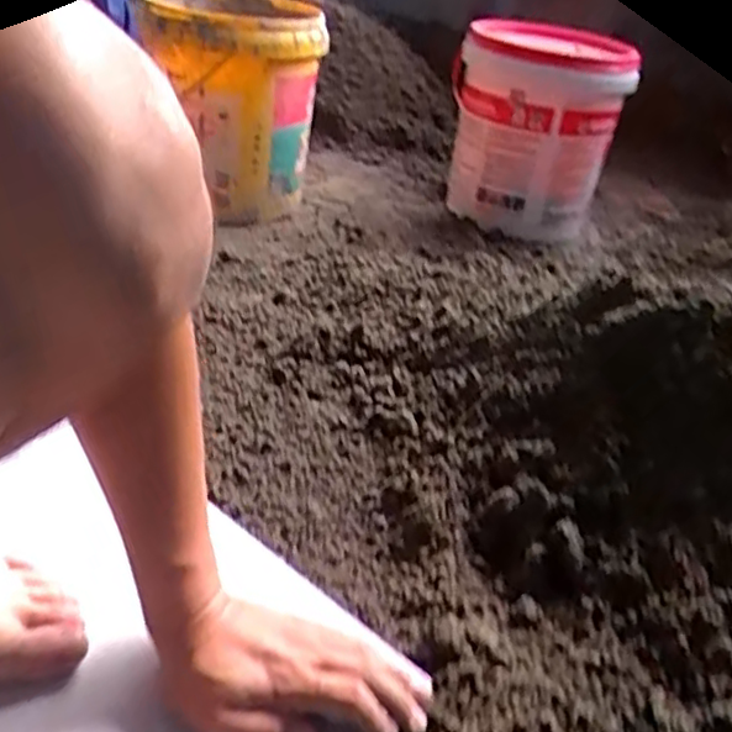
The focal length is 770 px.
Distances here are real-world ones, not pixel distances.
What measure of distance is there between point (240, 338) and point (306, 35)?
1.923 ft

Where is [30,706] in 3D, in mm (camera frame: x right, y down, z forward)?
(-202, 205, 464)

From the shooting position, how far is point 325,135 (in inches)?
68.43

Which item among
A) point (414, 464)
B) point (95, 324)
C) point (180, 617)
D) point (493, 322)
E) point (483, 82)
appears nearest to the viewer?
point (95, 324)

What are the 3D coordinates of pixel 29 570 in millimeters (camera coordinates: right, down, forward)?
(-230, 140, 528)

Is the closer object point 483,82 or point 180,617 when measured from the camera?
point 180,617

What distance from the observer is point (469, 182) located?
1.44 m

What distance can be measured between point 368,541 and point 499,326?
0.894 feet

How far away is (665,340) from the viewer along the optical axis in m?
0.64

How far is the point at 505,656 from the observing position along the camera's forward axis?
52.6cm

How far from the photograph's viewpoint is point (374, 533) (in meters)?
0.63

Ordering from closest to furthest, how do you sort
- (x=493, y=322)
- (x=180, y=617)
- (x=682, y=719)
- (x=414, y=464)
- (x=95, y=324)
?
(x=95, y=324) < (x=180, y=617) < (x=682, y=719) < (x=414, y=464) < (x=493, y=322)

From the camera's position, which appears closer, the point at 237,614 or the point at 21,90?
the point at 21,90

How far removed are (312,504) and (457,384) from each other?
188mm

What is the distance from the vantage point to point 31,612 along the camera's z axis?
1.644ft

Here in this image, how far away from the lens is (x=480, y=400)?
2.348ft

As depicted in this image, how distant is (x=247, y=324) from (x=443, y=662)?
0.49 meters

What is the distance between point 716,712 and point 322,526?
31.0 cm

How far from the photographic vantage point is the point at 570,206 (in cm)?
149.0

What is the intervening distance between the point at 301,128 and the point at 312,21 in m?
0.18

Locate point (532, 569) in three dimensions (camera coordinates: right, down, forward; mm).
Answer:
(129, 158, 599)

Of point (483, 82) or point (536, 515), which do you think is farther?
point (483, 82)

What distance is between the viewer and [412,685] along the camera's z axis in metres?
0.50
